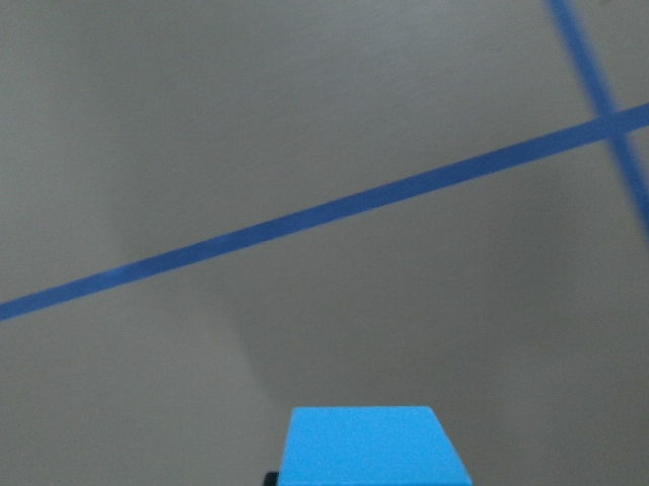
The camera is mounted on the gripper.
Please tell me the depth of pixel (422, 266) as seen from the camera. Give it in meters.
0.234
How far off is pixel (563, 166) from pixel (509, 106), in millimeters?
38
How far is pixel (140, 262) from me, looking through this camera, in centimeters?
26.0
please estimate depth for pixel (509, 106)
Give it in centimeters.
22.7
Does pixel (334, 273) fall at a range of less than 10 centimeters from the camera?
Nope
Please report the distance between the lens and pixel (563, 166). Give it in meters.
0.222
